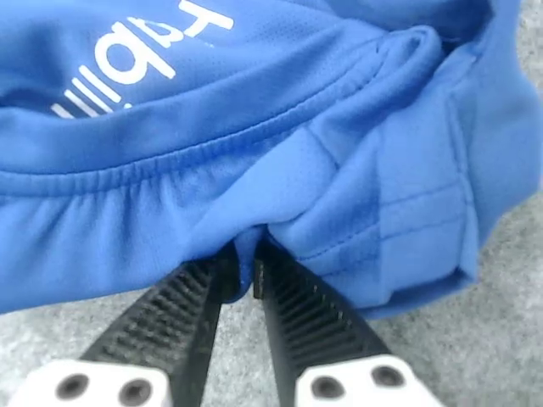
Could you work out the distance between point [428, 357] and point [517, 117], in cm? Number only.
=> 8
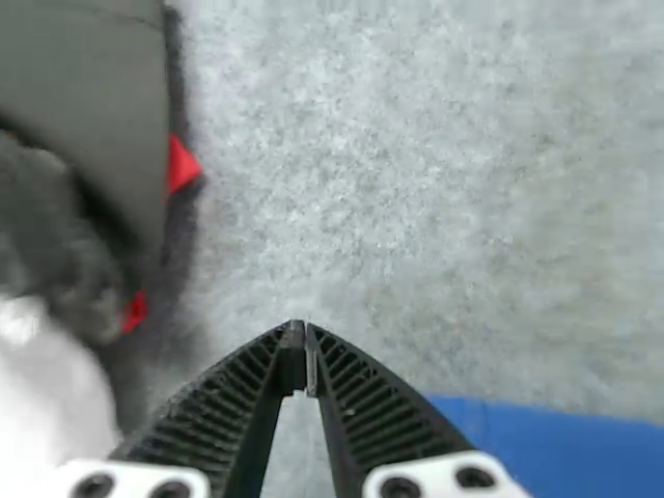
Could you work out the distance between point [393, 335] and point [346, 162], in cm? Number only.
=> 6
